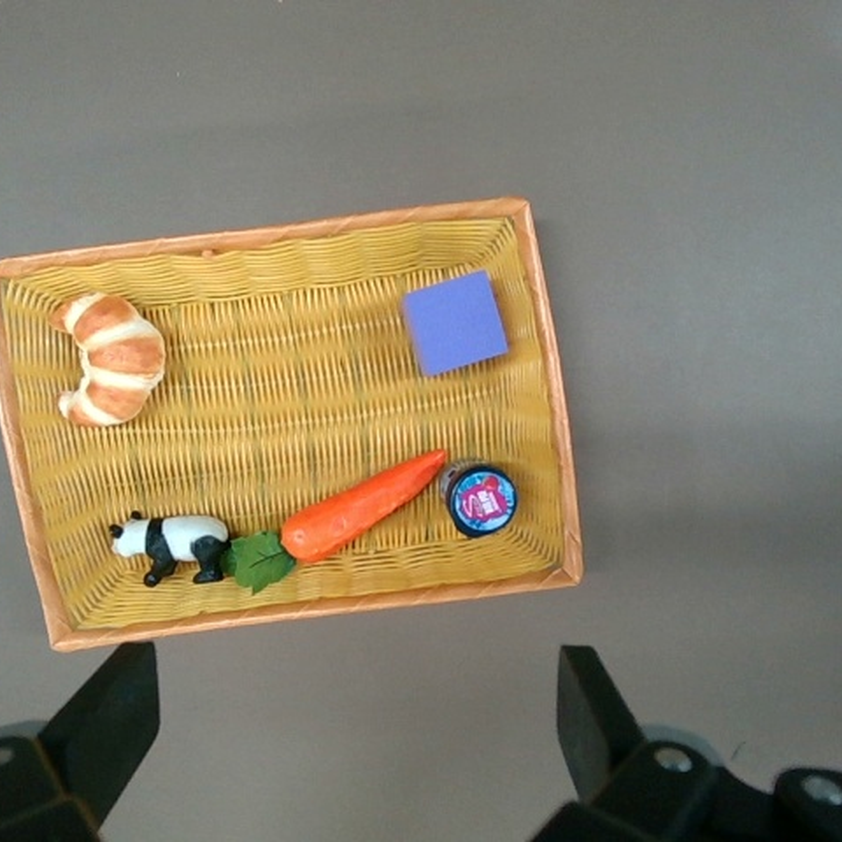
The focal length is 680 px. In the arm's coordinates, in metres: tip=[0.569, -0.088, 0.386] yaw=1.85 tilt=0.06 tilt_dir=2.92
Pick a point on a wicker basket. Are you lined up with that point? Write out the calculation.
Wicker basket: at (292, 395)
Going straight down, the gripper lands at: (375, 492)
Gap right in the picture ≈ -0.066 m
Gap up in the picture ≈ 0.075 m
Picture right, in the arm's axes = (cos(yaw), sin(yaw)) = (cos(1.85), sin(1.85)) = (-0.276, 0.961)
Picture up, in the arm's axes = (-sin(yaw), cos(yaw)) = (-0.961, -0.276)
Move = gap right * picture right + gap up * picture up = -0.066 * (-0.276, 0.961) + 0.075 * (-0.961, -0.276) = (-0.054, -0.084) m
Goal = tip + move = (0.569, -0.088) + (-0.054, -0.084) = (0.515, -0.172) m
Length of the move = sqrt((-0.054)^2 + (-0.084)^2) = 0.100 m
Lined up (within 0.02 m)? 0.100 >= 0.02, so no
